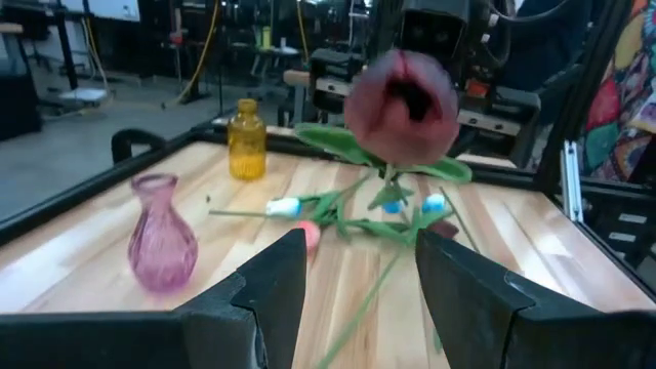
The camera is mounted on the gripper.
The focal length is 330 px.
<question>Is it point (214,154) or point (420,214) that's farther from the camera?</question>
<answer>Point (214,154)</answer>
<question>Which one is closer up, point (558,180) or point (282,35)?</question>
<answer>Point (558,180)</answer>
<question>How much more distant from the viewpoint is point (637,227) than point (611,24)?</question>
<answer>Approx. 11.0 centimetres</answer>
<question>Depth reading at point (394,322)?</question>
<answer>Approx. 31.6 centimetres</answer>
